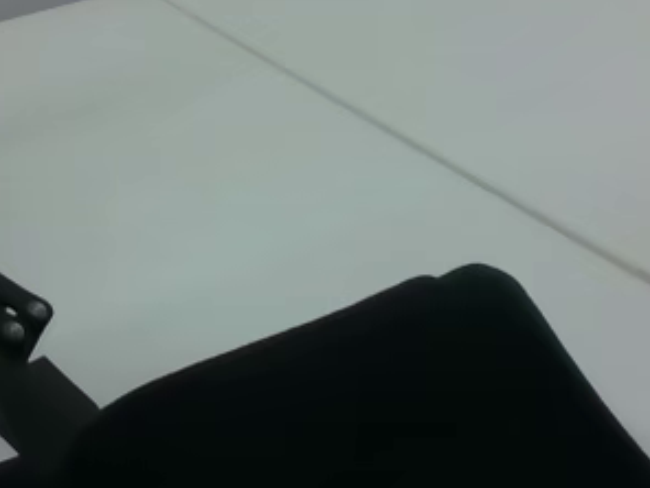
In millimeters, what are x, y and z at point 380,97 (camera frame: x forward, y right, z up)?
(627, 26, 68)

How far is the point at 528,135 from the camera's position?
0.588m

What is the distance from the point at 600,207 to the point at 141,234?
0.181 metres

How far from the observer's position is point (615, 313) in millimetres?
470

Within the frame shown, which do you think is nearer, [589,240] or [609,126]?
[589,240]

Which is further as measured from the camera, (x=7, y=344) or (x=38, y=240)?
(x=38, y=240)

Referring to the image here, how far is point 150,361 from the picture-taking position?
17.87 inches

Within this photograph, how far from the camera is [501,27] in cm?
68.9

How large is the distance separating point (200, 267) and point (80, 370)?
0.074 metres

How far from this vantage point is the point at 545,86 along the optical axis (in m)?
0.628

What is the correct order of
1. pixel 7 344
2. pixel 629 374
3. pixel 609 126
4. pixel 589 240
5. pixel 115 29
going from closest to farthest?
pixel 7 344 < pixel 629 374 < pixel 589 240 < pixel 609 126 < pixel 115 29

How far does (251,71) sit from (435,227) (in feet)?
0.577

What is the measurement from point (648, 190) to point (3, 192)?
267 mm

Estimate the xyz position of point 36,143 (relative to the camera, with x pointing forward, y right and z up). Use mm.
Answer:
(604, -132, 46)

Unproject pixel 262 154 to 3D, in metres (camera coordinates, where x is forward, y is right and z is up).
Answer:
(0.583, -0.027, 0.039)

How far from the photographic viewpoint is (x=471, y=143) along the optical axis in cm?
58.4

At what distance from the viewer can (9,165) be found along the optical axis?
58.6cm

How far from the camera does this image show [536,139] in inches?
22.96

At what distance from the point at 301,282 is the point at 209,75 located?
199 mm

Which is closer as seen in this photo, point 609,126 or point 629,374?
point 629,374

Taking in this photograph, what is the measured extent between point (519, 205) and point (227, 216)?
0.383ft

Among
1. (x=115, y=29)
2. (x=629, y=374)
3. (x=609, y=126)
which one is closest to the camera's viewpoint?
(x=629, y=374)

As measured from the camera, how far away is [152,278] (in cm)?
50.1
